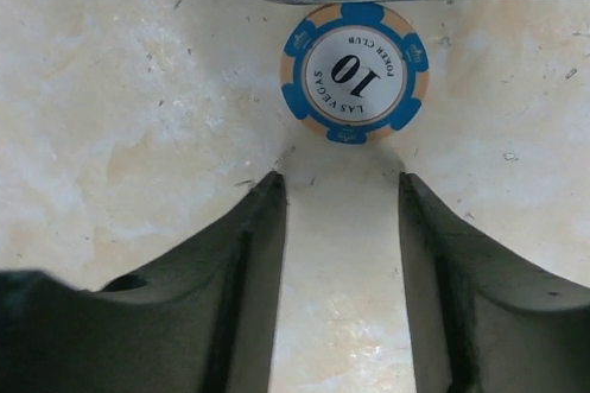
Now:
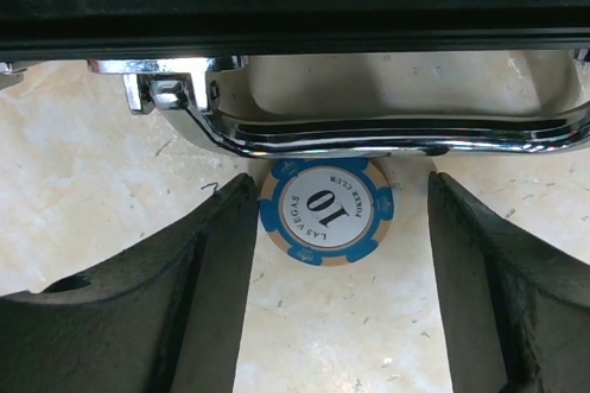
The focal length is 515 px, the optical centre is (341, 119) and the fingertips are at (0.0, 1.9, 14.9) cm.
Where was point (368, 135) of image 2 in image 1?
out of view
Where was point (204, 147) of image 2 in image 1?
out of view
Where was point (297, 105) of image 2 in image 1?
out of view
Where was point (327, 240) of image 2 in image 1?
[364, 112]
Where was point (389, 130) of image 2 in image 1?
out of view
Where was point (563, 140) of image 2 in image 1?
out of view
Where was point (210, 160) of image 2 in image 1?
[237, 12]
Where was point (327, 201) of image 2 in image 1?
[353, 68]
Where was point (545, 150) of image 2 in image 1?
out of view
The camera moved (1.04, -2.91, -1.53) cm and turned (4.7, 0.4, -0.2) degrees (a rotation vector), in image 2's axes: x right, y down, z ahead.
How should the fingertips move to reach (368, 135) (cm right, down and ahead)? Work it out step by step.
Same point in image 1: out of view, so can't triangulate
Depth by eye ≈ 13.9 cm
Right of the camera = (x − centre x) × depth ÷ focal length = (368 − 341) × 13.9 ÷ 515 = 0.7 cm
Down from the camera = (y − centre y) × depth ÷ focal length = (135 − 119) × 13.9 ÷ 515 = 0.4 cm
From the fingertips = (right, down, depth) − fingertips = (0.7, 0.4, 13.9) − (0.0, 1.9, 14.9) = (0.7, -1.5, -1.0) cm
Between the fingers? maybe
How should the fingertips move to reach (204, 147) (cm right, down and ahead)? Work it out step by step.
Same point in image 1: out of view, so can't triangulate
Depth by eye ≈ 13.6 cm
Right of the camera = (x − centre x) × depth ÷ focal length = (204 − 341) × 13.6 ÷ 515 = -3.6 cm
Down from the camera = (y − centre y) × depth ÷ focal length = (147 − 119) × 13.6 ÷ 515 = 0.7 cm
From the fingertips = (right, down, depth) − fingertips = (-3.6, 0.7, 13.6) − (0.0, 1.9, 14.9) = (-3.6, -1.2, -1.3) cm
Between the fingers? maybe
